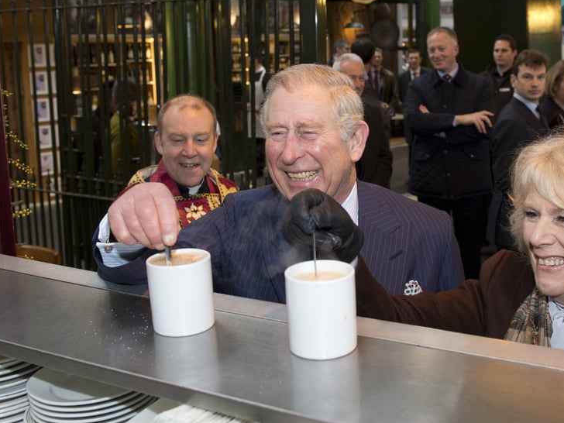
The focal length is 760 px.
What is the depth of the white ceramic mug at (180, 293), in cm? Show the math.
Endpoints: (180, 249), (180, 337)
Actual span: about 17.7 cm
Span in pixels = 337 - 249 = 88 px
Distance = focal length * actual span / span in pixels = 760 * 17.7 / 88 = 152.9 cm
